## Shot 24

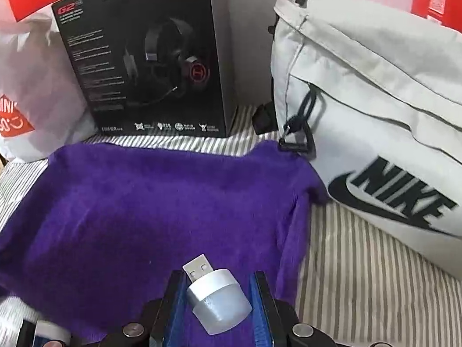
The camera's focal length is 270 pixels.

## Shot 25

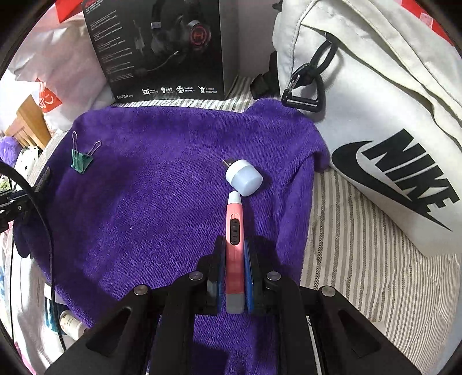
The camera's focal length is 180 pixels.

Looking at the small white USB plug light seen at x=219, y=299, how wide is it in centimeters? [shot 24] 2.2 centimeters
